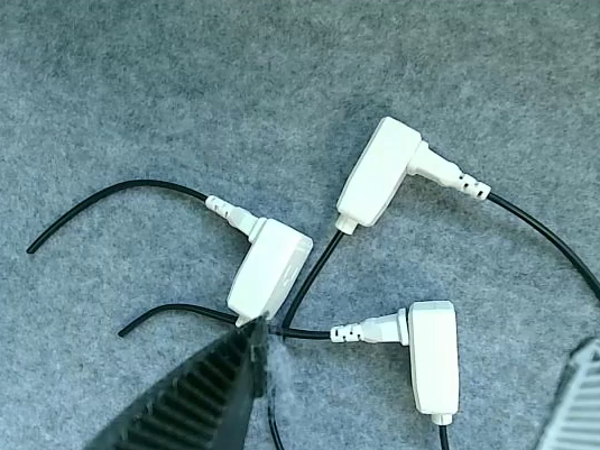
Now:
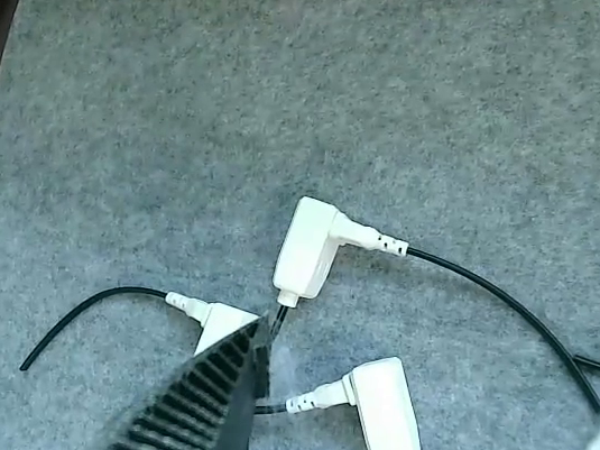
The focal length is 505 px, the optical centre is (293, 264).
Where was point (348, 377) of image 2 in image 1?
[404, 317]
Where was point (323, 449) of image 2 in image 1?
[356, 378]
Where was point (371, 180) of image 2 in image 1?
[454, 106]
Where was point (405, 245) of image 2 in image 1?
[487, 189]
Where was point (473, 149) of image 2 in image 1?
[574, 92]
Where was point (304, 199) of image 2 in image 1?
[387, 119]
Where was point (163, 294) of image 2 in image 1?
[200, 195]
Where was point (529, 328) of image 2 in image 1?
[589, 292]
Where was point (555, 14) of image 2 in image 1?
out of view
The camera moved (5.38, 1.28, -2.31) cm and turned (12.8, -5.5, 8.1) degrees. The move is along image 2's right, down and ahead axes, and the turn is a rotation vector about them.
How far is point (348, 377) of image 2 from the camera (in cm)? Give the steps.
In image 1: (404, 317)
Lens distortion: small
Without the rotation = (404, 317) rotated by (-12.8, 5.5, -8.1) degrees = (478, 417)
Parallax in x = 478 − 348 = 130 px
Pixels from centre = 478 − 293 = 185 px
Depth = (focal length × move right − pixels from centre × move ahead) ÷ parallax = (505 × 5.38 − 185 × (-2.31)) ÷ 130 = (2716.9 − (-427.35)) ÷ 130 = 3144.25 ÷ 130 = 24.2 cm
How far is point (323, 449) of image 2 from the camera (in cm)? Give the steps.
In image 1: (356, 378)
Lens distortion: small
Without the rotation = (356, 378) rotated by (-12.8, 5.5, -8.1) degrees = (439, 493)
Parallax in x = 439 − 323 = 116 px
Pixels from centre = 439 − 293 = 146 px
Depth = (focal length × move right − pixels from centre × move ahead) ÷ parallax = (505 × 5.38 − 146 × (-2.31)) ÷ 116 = (2716.9 − (-337.26)) ÷ 116 = 3054.16 ÷ 116 = 26.3 cm
